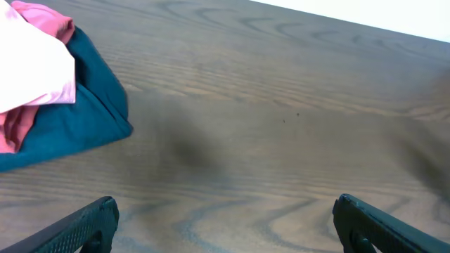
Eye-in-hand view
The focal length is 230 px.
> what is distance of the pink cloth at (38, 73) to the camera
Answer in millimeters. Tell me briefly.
Approximately 238 millimetres.
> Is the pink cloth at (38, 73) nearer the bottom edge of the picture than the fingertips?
No.
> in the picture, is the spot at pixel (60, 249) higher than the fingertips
No.
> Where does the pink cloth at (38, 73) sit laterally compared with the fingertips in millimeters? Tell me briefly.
Probably 198 millimetres left.
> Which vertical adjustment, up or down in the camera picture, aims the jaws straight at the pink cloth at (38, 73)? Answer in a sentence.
Move the hand up.
